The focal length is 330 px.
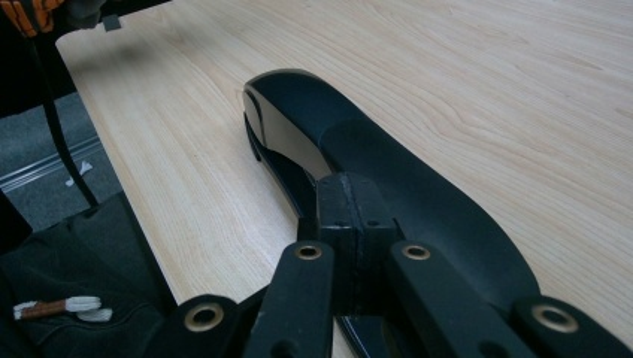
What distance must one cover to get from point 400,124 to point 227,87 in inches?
6.89

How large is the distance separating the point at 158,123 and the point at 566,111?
0.36 meters

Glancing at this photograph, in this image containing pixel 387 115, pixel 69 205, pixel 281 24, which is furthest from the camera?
pixel 69 205

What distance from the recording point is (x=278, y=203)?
0.749ft

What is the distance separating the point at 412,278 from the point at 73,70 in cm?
44.6

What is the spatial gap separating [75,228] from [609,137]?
0.47 m

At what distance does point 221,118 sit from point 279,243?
0.14 meters

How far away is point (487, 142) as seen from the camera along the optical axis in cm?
25.5

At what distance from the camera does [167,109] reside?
30.9 cm

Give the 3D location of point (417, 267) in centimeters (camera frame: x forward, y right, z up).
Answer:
(6.4, 2.0, -1.8)

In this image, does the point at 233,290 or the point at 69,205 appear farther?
the point at 69,205

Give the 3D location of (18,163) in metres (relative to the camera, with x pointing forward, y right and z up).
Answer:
(1.164, -1.074, 0.055)

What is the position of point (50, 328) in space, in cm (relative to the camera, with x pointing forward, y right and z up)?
(24.7, -20.4, -11.6)

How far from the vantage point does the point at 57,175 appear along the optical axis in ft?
3.69

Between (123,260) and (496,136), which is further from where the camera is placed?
(123,260)

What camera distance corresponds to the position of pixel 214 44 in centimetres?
38.9

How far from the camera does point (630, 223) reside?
201 mm

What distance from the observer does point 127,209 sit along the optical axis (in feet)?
1.07

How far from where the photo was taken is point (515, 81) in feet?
1.00

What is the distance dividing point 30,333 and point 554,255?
366 mm

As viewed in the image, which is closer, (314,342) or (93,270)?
(314,342)

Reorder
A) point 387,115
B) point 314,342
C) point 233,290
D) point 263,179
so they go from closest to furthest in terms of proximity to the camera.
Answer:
point 314,342
point 233,290
point 263,179
point 387,115

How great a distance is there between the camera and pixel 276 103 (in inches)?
7.49
